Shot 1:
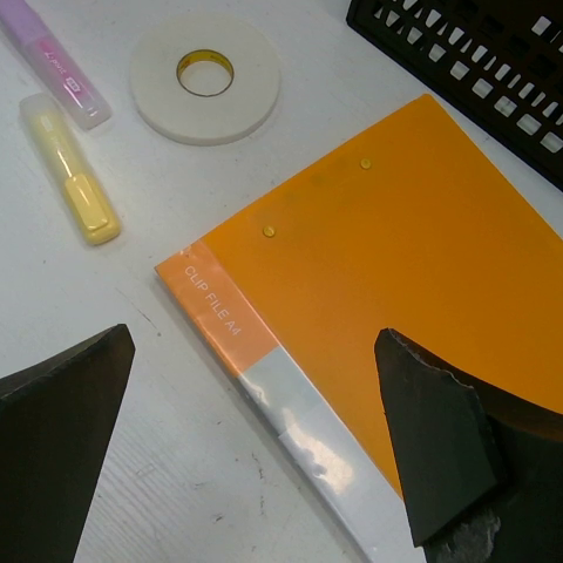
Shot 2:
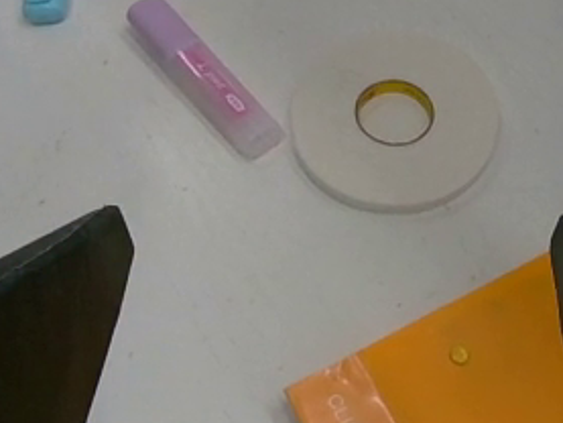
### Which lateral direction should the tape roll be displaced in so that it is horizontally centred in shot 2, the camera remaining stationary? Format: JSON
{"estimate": "left"}

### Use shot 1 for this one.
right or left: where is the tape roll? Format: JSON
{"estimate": "left"}

